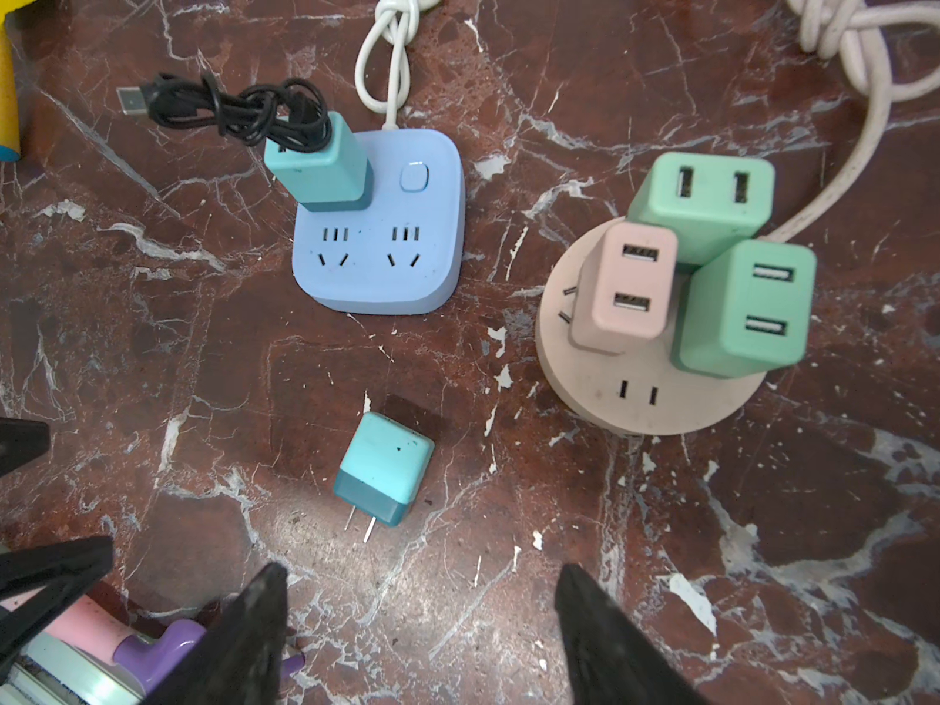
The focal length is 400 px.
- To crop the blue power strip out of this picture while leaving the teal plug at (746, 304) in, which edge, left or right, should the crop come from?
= left
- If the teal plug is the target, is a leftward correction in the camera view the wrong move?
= yes
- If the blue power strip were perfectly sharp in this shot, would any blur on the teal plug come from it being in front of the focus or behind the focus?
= in front of the focus
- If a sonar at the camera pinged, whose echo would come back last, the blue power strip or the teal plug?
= the blue power strip
